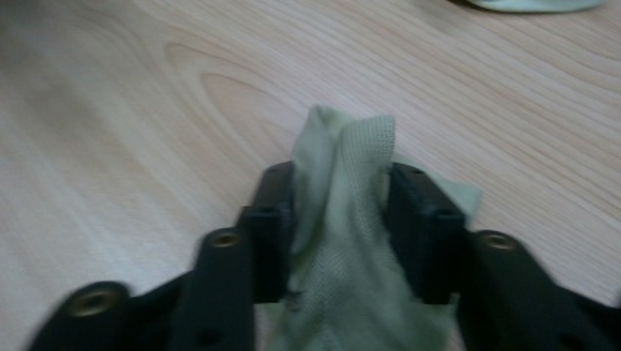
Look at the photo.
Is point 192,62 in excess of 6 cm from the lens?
Yep.
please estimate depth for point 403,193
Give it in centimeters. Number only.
8
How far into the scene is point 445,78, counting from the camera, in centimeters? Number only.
14
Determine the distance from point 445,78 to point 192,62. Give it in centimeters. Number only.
12
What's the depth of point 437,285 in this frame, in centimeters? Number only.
7
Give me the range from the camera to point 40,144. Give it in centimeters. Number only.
13
